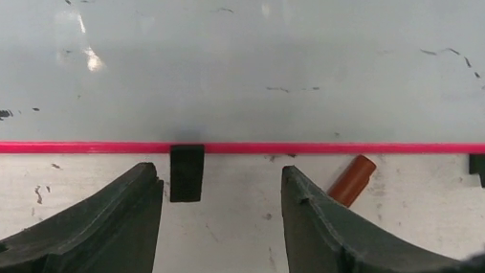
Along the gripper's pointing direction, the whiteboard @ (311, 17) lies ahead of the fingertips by 2.5cm.
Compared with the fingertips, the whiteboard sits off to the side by 2.9cm to the right.
